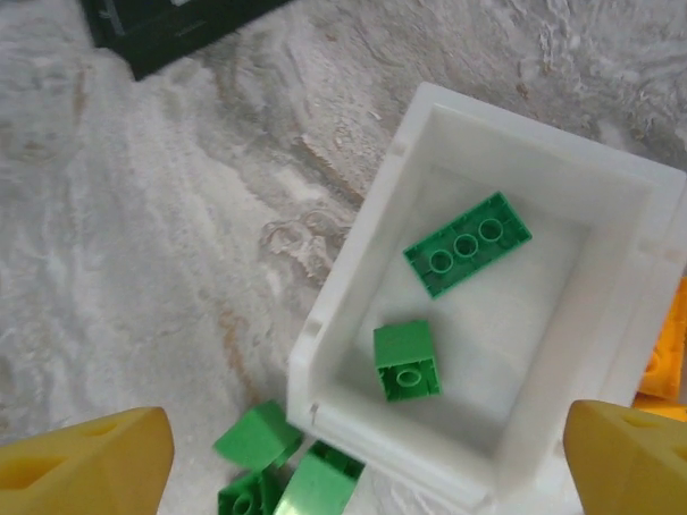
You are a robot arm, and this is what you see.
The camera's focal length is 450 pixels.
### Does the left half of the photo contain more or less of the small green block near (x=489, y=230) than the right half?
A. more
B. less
B

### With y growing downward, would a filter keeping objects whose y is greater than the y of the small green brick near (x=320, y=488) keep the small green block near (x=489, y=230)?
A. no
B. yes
A

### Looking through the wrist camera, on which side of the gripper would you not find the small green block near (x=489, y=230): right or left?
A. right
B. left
B

